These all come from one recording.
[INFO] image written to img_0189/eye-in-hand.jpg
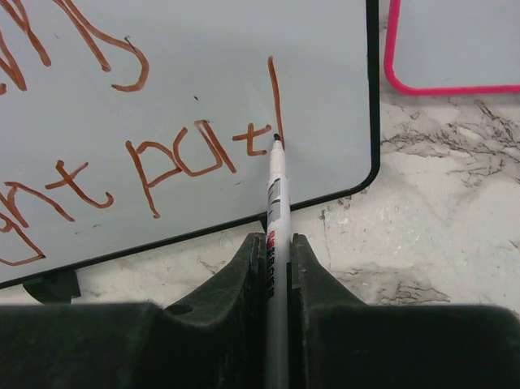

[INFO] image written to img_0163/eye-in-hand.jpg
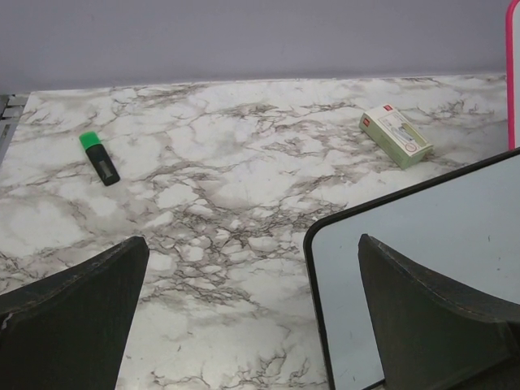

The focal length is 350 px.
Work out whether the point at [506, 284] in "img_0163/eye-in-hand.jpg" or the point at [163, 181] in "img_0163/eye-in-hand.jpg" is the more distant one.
point at [163, 181] in "img_0163/eye-in-hand.jpg"

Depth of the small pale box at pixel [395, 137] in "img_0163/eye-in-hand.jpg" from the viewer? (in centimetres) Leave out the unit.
54.4

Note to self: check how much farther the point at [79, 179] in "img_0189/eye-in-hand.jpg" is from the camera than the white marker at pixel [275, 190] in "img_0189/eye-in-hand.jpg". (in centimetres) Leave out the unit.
3.8

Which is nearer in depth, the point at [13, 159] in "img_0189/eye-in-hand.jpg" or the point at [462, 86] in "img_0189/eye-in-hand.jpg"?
point at [13, 159] in "img_0189/eye-in-hand.jpg"

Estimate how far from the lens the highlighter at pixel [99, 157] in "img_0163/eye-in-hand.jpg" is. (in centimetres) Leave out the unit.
52.9

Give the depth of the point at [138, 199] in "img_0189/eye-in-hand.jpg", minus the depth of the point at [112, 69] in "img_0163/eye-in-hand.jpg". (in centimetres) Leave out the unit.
-42.0

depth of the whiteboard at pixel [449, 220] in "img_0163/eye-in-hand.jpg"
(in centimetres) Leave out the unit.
31.0

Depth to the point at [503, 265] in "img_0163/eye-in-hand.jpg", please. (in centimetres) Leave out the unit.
35.8

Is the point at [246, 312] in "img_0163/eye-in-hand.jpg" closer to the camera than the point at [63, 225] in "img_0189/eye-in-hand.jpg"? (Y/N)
N

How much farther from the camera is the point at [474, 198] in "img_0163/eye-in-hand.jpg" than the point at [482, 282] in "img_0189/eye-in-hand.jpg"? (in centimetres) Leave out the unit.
7.0

